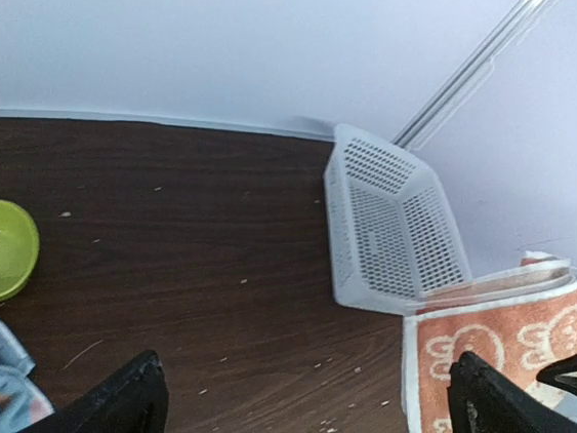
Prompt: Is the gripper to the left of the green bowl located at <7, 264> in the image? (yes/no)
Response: No

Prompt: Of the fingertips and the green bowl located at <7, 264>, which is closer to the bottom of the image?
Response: The fingertips

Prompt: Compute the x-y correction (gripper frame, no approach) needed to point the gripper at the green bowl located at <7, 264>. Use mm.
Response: 334 millimetres left, 97 millimetres down

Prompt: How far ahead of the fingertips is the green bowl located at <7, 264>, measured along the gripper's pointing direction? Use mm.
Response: 159 millimetres

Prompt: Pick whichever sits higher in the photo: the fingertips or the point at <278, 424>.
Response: The fingertips

